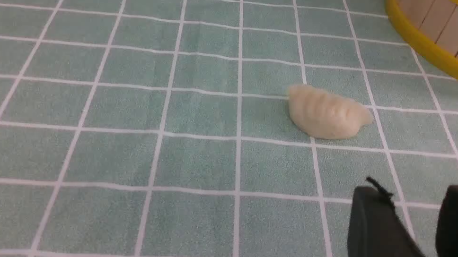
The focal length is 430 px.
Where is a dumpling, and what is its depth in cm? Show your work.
Location: (329, 115)
Opposite edges: (288, 103), (360, 127)
Size in the image = √((360 - 288)² + (127 - 103)²) = 76 px
Actual size ≈ 4.9 cm
Depth = focal length · actual size / size in the image = 430 · 4.9 / 76 = 27.7 cm
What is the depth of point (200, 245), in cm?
21.3
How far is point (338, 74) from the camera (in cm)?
32.0
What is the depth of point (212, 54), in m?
0.32
